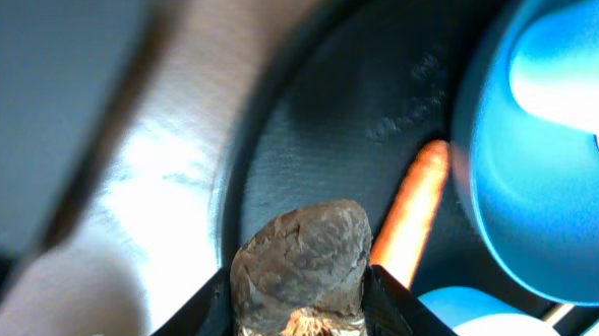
Q1. Depth reading at the spot at column 519, row 58 in cm? Just the number.
A1. 18

Q2. Depth reading at the spot at column 487, row 57 in cm? Just the number.
A2. 16

Q3. Depth reading at the spot at column 487, row 142 in cm? Just the number.
A3. 20

Q4. Depth reading at the spot at column 559, row 168 in cm? Just the number.
A4. 21

Q5. Depth reading at the spot at column 264, row 207 in cm? Just the number.
A5. 19

Q6. Depth reading at the spot at column 284, row 323 in cm? Just the number.
A6. 9

